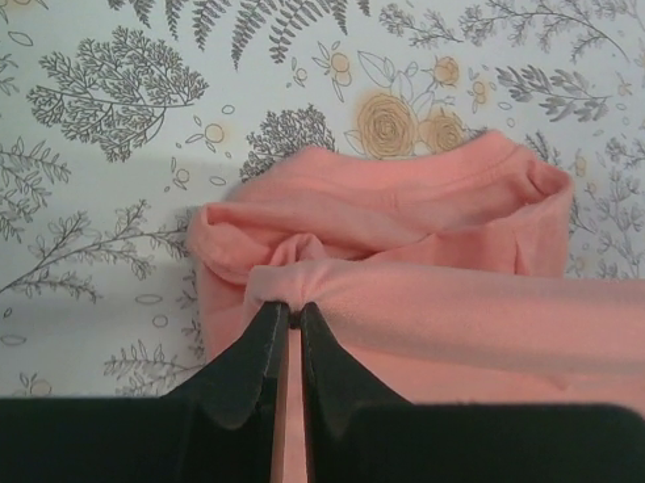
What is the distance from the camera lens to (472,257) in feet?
0.924

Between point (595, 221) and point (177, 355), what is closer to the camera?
point (177, 355)

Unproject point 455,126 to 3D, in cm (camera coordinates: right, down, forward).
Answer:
(7.8, -6.8, 31.0)

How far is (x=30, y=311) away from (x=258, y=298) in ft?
0.379

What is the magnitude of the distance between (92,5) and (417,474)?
24.4 centimetres

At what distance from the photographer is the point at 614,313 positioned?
18.2cm

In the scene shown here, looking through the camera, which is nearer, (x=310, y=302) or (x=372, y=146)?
(x=310, y=302)

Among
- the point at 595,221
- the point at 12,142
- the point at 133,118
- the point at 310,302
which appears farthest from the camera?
the point at 595,221

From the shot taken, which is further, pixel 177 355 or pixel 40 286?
pixel 177 355

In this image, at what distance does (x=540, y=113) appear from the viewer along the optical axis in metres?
0.344

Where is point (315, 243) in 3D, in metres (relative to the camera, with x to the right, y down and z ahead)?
(-0.003, 0.001, 0.239)

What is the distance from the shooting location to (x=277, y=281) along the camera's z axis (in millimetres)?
146

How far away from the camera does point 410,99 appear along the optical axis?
0.295 meters

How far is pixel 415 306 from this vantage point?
0.160m

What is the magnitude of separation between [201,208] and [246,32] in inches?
3.68

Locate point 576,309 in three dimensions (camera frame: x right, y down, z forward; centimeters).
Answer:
(8.5, 2.3, 17.7)

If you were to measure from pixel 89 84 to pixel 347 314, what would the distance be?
15.2 centimetres

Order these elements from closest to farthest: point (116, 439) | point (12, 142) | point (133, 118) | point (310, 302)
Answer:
point (116, 439)
point (310, 302)
point (12, 142)
point (133, 118)

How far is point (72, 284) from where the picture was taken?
8.32 inches

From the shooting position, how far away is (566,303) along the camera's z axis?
177 millimetres

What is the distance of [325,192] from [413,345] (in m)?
0.106

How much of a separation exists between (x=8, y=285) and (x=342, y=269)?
14.0cm

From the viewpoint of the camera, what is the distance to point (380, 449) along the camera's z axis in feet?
0.106
